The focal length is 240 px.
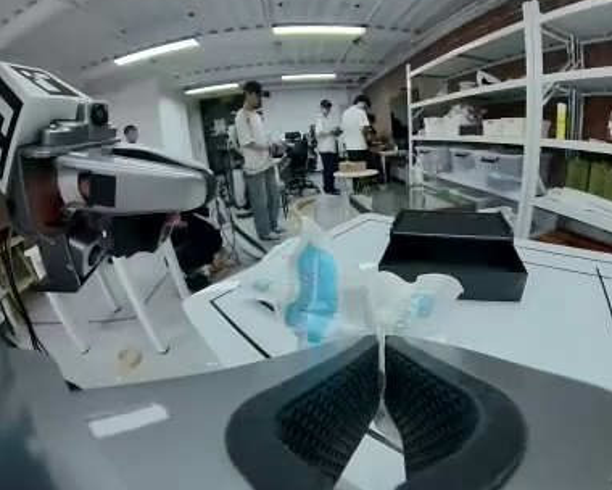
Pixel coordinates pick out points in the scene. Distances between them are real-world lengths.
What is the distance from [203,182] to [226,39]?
15.079 feet

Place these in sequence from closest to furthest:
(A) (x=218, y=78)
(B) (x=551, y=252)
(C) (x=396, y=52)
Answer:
1. (B) (x=551, y=252)
2. (C) (x=396, y=52)
3. (A) (x=218, y=78)

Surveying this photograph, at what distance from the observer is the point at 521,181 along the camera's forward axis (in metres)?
1.263

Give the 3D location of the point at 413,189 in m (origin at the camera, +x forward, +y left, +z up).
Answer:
(1.595, -0.756, 0.396)

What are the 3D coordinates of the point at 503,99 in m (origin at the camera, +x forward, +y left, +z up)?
(1.630, -1.904, 1.475)

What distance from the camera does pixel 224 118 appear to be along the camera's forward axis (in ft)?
19.557

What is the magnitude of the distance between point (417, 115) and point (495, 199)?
5.841 ft

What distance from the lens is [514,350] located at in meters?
0.232

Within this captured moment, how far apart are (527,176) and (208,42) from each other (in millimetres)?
4742

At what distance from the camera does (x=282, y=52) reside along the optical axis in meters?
4.157

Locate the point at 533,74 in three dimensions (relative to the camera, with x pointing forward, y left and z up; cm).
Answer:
(88.1, -141.1, 111.3)

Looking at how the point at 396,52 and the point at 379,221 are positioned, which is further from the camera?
the point at 396,52

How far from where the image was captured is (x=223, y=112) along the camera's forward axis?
19.400 ft

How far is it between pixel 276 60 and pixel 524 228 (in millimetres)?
5643

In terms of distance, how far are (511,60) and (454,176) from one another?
1427 millimetres

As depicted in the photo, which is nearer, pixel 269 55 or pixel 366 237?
pixel 366 237

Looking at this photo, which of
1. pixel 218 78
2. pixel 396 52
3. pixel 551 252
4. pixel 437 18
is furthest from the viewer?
pixel 218 78

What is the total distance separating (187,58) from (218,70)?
3.505 feet

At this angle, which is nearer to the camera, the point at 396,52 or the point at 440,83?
the point at 440,83

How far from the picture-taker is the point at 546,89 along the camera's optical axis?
915mm

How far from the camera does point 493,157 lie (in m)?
1.397

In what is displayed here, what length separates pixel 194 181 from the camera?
16.6 centimetres

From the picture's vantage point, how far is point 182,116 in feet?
18.319
